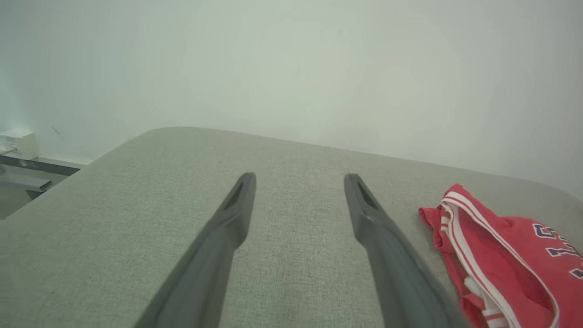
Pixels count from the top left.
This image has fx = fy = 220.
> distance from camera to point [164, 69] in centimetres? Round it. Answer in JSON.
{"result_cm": 60}
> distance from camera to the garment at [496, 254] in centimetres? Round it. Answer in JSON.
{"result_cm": 23}
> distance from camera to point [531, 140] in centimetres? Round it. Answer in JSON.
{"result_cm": 67}
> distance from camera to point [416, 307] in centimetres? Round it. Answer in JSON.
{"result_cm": 6}
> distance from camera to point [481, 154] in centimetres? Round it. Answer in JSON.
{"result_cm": 69}
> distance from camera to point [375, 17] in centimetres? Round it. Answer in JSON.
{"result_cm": 54}
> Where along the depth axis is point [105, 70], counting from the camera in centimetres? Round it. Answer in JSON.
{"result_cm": 60}
